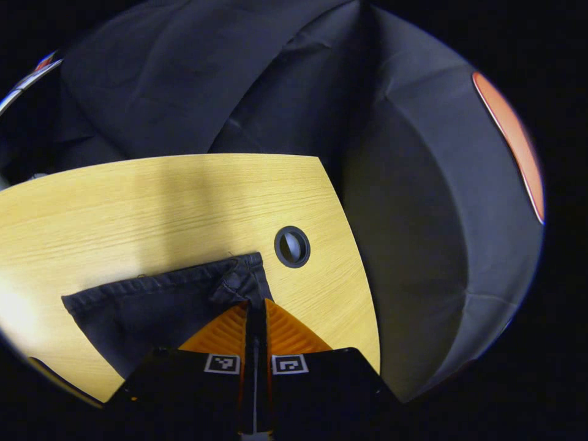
Input: Estimate depth: pixel (398, 139).
1) 42.7 cm
2) 27.8 cm
3) 65.5 cm
Output: 2
Input: In this picture, how far from the camera is pixel (177, 131)?
1) 23.3 cm
2) 43.5 cm
Output: 2
Input: Okay, pixel (237, 261) versus pixel (218, 163): which one's closer to the camera?
1) pixel (237, 261)
2) pixel (218, 163)
Output: 1
